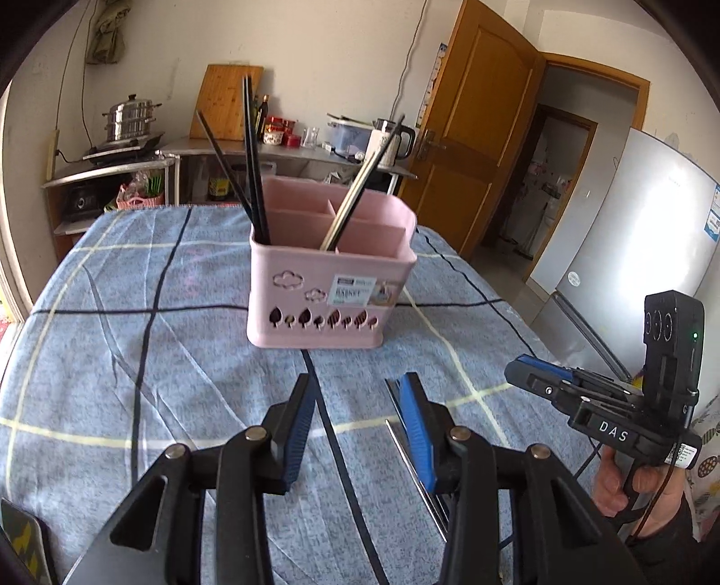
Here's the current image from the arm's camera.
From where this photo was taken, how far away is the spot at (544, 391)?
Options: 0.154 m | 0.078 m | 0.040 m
0.154 m
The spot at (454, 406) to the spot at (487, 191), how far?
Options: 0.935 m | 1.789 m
1.789 m
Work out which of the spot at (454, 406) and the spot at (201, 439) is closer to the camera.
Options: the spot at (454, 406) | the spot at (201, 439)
the spot at (201, 439)
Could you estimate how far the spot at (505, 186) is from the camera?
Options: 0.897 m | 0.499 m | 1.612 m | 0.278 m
1.612 m
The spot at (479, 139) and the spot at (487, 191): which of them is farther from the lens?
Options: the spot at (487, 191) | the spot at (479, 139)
the spot at (487, 191)
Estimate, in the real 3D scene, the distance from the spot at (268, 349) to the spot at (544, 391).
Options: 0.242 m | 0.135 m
0.242 m
